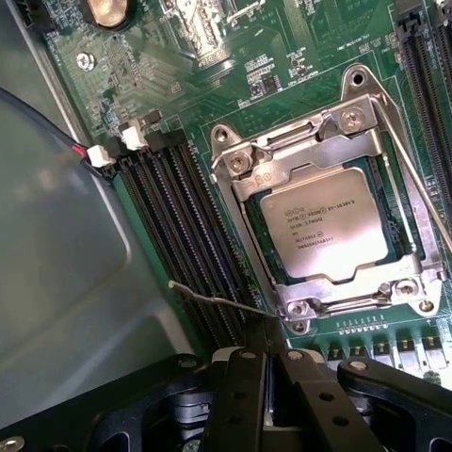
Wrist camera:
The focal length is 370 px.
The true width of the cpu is 0.043 m.
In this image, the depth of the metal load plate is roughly 0.150 m.
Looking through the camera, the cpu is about 0.147 m away.
